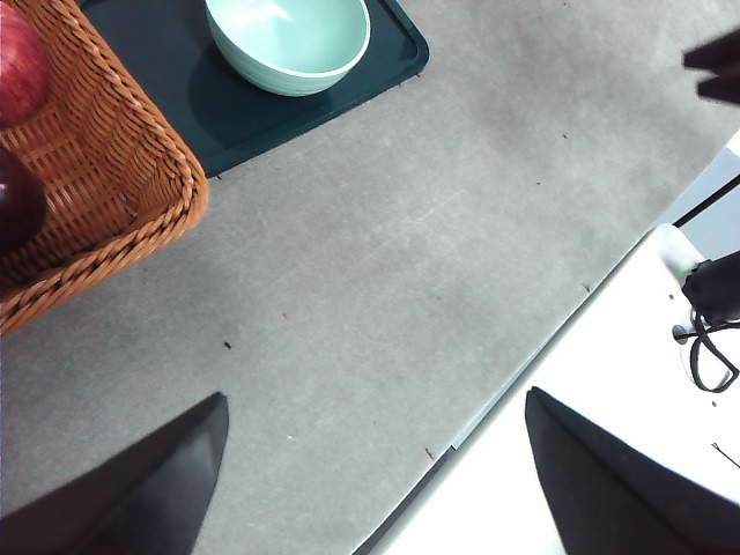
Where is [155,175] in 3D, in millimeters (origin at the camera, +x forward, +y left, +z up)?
(314, 133, 62)

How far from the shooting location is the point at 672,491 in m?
0.077

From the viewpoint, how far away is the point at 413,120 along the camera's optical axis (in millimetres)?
463

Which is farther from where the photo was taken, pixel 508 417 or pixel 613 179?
pixel 613 179

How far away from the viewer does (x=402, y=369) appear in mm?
384

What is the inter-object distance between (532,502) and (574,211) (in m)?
0.266

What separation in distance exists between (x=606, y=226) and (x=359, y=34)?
0.293 m

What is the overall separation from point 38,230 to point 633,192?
0.517m

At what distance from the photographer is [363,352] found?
377 mm

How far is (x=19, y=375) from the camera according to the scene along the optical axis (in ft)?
0.971

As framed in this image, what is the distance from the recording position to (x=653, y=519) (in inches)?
2.88

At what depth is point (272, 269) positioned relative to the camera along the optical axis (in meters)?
0.370

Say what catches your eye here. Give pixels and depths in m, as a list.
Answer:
- basket (104,197): 0.335 m

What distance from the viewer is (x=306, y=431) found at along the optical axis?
34.5 cm

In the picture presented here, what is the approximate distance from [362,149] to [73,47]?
0.684ft

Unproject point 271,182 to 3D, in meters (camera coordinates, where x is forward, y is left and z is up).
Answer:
(0.392, 0.080, 0.072)

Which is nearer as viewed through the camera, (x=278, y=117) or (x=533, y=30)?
(x=278, y=117)

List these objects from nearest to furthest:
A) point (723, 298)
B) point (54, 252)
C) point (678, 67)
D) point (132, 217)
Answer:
point (54, 252) → point (132, 217) → point (723, 298) → point (678, 67)
